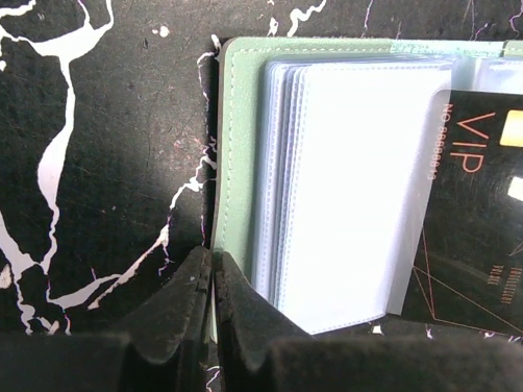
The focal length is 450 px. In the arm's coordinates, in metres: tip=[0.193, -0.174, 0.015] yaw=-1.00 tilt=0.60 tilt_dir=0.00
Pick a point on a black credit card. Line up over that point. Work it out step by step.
Black credit card: at (522, 147)
Spot straight below the gripper: (208, 257)
Gap right in the image ≈ 0.092 m
Gap up in the image ≈ 0.038 m
Image right, in the arm's axes = (cos(yaw), sin(yaw)) = (cos(-1.00), sin(-1.00)) = (0.540, -0.841)
Image up, in the arm's axes = (-sin(yaw), cos(yaw)) = (0.841, 0.540)
Move = gap right · image right + gap up · image up = 0.092 · (0.540, -0.841) + 0.038 · (0.841, 0.540) = (0.082, -0.057) m
New position = tip + move = (0.193, -0.174) + (0.082, -0.057) = (0.275, -0.231) m
Length of the move = √(0.082² + (-0.057)²) = 0.100 m
Already lined up (within 0.02 m)? 0.100 ≥ 0.02, so no
